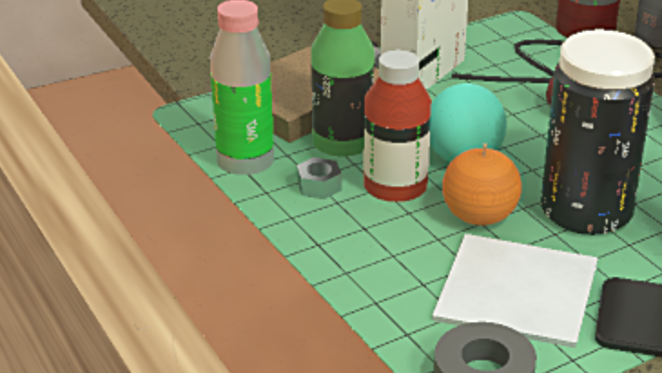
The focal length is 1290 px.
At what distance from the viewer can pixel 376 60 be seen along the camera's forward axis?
1.187 m

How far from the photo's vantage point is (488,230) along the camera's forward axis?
987mm

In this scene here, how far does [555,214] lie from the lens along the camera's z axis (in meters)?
0.981

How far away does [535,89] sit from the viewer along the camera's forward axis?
46.07 inches

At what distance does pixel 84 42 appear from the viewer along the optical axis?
8.054ft

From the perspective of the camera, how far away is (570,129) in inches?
36.80

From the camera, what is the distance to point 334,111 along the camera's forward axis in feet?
3.454
